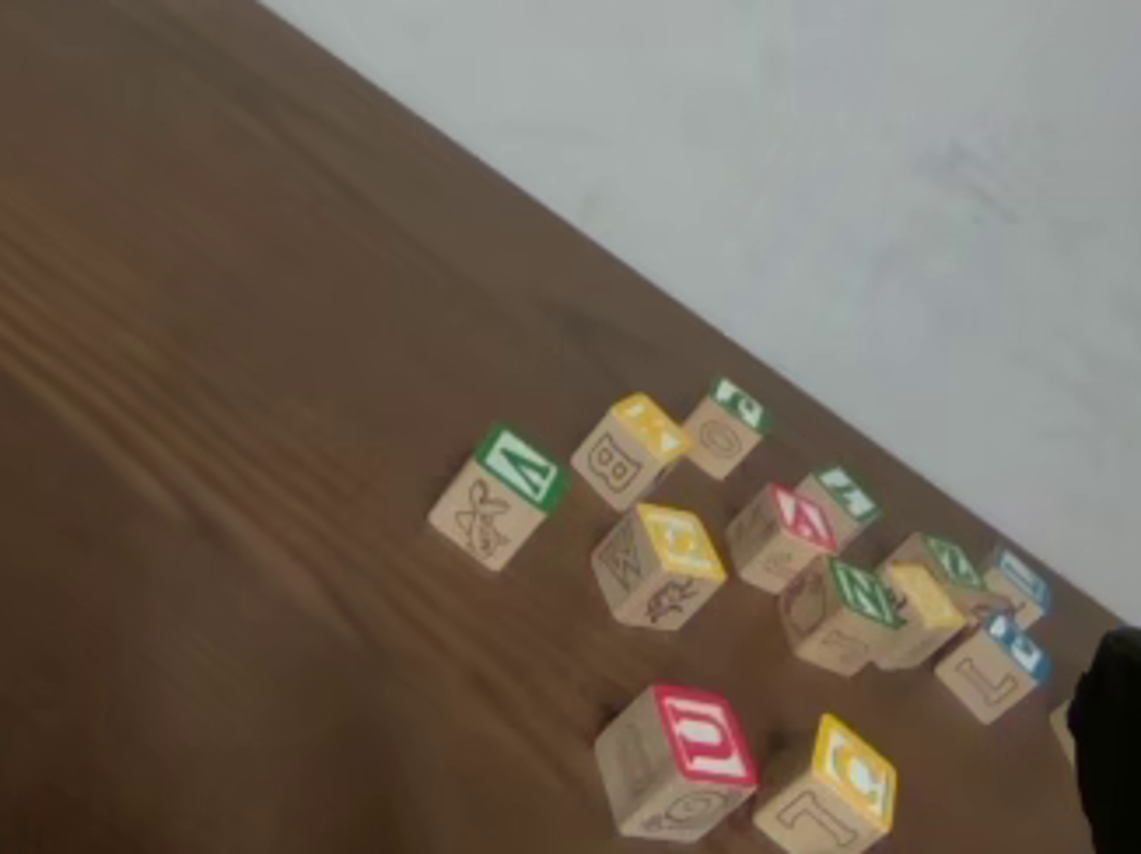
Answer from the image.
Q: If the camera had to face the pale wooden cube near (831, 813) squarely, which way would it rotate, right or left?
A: right
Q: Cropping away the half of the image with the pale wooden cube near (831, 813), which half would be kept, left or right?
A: left
